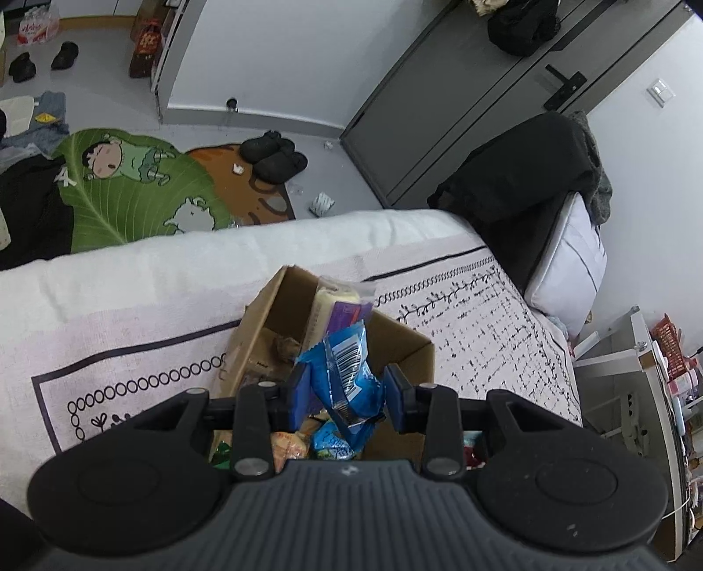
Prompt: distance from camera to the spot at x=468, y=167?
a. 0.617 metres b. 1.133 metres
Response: a

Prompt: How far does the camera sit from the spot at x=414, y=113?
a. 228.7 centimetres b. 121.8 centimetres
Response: b

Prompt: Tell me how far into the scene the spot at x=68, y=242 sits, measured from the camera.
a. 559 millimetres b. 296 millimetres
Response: a

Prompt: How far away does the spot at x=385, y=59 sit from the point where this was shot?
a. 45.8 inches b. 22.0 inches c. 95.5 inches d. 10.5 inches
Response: a

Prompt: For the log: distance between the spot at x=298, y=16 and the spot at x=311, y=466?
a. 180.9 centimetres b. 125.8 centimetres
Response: b

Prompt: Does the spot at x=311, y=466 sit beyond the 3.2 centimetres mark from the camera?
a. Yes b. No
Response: a

